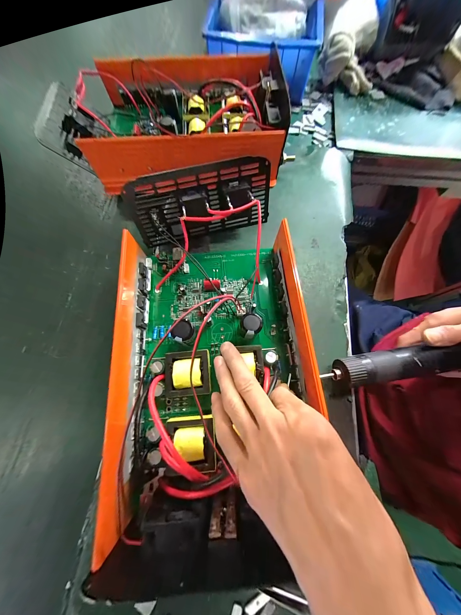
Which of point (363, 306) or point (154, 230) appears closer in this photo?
point (154, 230)

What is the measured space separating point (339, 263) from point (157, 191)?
0.870 ft

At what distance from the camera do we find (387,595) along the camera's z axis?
0.292ft

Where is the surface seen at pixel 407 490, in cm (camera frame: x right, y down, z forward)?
(25.0, 25.8, 27.8)

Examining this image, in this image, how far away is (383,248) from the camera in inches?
36.51

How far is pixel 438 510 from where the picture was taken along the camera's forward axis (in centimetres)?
25.8

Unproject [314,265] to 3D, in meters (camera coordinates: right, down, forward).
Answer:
(0.123, -0.062, 0.289)

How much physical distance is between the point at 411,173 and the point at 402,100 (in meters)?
0.149

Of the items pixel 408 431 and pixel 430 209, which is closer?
pixel 408 431

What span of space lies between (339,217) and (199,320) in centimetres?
27.5

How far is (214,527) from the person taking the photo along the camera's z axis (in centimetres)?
14.9

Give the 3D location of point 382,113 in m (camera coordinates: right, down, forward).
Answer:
(0.286, -0.366, 0.370)

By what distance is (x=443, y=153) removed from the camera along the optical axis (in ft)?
1.255

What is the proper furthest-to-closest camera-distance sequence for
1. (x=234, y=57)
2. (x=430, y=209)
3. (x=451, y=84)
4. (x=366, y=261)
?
(x=366, y=261) → (x=430, y=209) → (x=451, y=84) → (x=234, y=57)

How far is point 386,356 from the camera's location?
0.226 m

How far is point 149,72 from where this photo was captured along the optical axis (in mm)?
290

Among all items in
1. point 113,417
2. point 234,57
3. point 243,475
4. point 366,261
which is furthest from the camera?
point 366,261

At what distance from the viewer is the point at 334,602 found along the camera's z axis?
0.302 feet

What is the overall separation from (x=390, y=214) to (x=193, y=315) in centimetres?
101.2

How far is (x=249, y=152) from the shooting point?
0.289 meters

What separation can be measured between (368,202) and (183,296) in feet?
3.069

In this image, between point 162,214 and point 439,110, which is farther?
point 439,110

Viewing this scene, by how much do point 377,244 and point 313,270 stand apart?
0.889 m
